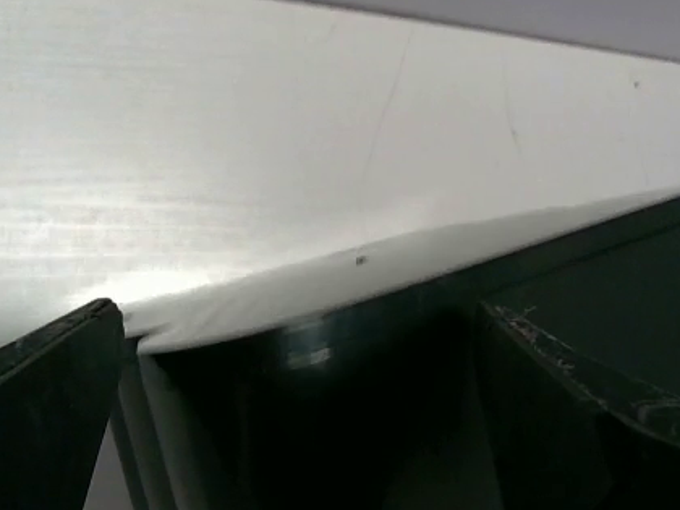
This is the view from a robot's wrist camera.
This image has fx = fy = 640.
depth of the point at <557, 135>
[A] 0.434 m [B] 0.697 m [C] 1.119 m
[A] 0.434 m
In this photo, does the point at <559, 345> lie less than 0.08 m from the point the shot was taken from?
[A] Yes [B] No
[B] No
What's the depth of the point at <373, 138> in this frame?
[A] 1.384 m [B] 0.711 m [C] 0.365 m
[C] 0.365 m
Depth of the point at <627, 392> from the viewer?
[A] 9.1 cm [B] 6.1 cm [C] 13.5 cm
[A] 9.1 cm
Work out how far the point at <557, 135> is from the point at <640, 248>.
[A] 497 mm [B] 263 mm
[B] 263 mm
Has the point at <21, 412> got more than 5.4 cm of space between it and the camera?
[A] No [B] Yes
[B] Yes
